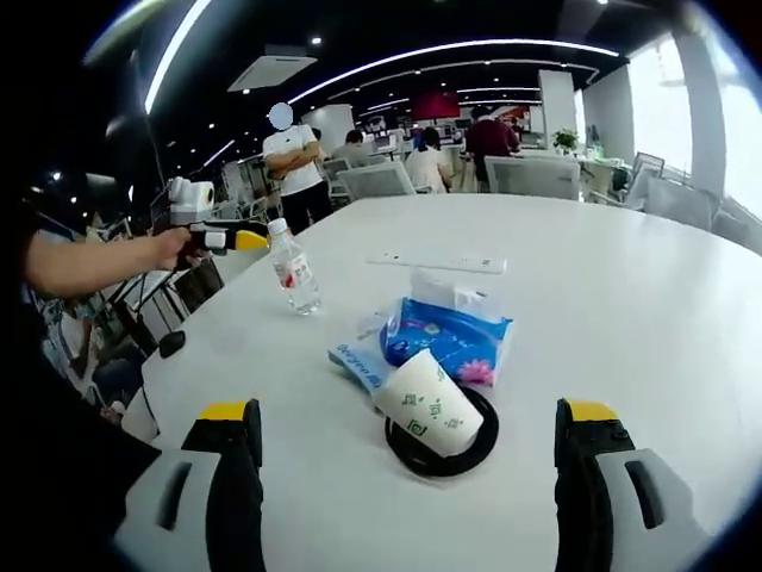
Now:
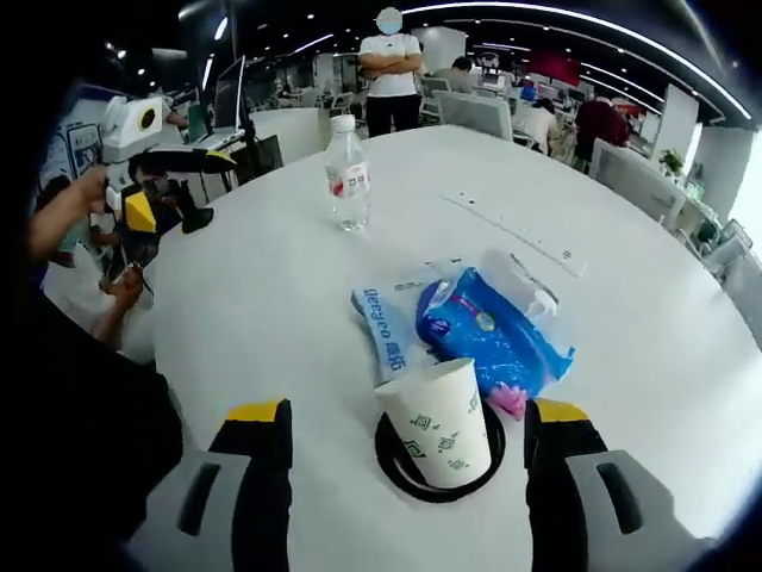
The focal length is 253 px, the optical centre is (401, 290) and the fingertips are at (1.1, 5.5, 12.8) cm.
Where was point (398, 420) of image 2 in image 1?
[393, 410]
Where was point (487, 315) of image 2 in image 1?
[431, 324]
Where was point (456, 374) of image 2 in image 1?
[418, 357]
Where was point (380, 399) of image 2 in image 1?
[377, 406]
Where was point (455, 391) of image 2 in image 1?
[422, 368]
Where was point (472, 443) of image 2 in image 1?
[455, 403]
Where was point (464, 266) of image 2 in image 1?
[400, 298]
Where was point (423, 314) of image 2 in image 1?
[385, 345]
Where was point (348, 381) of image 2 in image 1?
[351, 418]
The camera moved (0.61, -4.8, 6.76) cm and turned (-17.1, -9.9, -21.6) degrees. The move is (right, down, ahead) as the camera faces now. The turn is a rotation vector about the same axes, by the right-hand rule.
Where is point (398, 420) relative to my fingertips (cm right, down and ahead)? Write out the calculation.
Match in image 1: (393, 410)
Lens distortion: small
With the camera's turn undone = (393, 410) rotated by (17.1, 9.9, 21.6) degrees = (408, 326)
Parallax in y = 326 - 420 = -94 px
Pixels from centre = 326 - 290 = 36 px
Depth = (focal length * move down - pixels from centre * move ahead) / parallax = (253 * (-4.8) - 36 * 6.76) / (-94) = (-1214.4 - 243.36) / (-94) = -1457.76 / (-94) = 15.5 cm
Right of the camera ≈ -0.2 cm
Down from the camera ≈ 8.8 cm
Offset = (right, down, depth) - fingertips = (-0.2, 8.8, 15.5) - (1.1, 5.5, 12.8) = (-1.3, 3.3, 2.7) cm
Is that point where the fingertips would close? no
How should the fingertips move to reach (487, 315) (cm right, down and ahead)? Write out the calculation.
Match in image 1: (431, 324)
Lens distortion: small
With the camera's turn undone = (431, 324) rotated by (17.1, 9.9, 21.6) degrees = (475, 267)
Parallax in y = 267 - 315 = -48 px
Pixels from centre = 267 - 290 = -23 px
Depth = (focal length * move down - pixels from centre * move ahead) / parallax = (253 * (-4.8) - (-23) * 6.76) / (-48) = (-1214.4 - (-155.48)) / (-48) = -1058.92 / (-48) = 22.1 cm
Right of the camera ≈ 7.8 cm
Down from the camera ≈ 2.3 cm
Offset = (right, down, depth) - fingertips = (7.8, 2.3, 22.1) - (1.1, 5.5, 12.8) = (6.7, -3.2, 9.3) cm
Is that point where the fingertips would close? no
